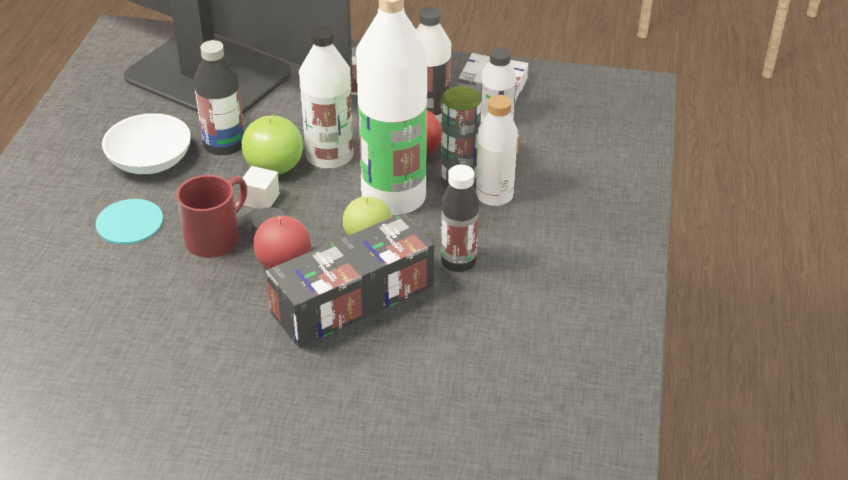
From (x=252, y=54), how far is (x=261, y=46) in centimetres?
14.4

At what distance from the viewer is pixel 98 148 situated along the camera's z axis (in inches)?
68.44

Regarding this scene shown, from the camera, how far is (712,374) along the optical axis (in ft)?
8.389

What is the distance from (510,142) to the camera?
1.584 m

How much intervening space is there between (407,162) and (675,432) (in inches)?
44.20

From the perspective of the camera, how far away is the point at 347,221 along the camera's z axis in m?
1.559

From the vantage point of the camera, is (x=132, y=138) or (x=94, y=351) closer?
(x=94, y=351)

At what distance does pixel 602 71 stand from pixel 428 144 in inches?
14.31

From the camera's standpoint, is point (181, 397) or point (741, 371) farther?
point (741, 371)

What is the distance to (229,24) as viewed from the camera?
1775mm

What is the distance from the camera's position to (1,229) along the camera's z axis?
1.607 metres

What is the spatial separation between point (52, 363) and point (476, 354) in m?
0.501

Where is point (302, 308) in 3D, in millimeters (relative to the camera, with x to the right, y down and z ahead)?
(-142, 80, 1412)

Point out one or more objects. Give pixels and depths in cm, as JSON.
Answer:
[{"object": "box", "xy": [350, 279], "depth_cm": 143.4}, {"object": "mug", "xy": [212, 223], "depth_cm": 153.1}]

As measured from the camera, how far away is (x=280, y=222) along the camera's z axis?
1.513m

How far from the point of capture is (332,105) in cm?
163.7

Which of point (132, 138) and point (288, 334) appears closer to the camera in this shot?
point (288, 334)

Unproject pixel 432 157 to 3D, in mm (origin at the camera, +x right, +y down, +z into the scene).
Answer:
(12, -118, 1727)
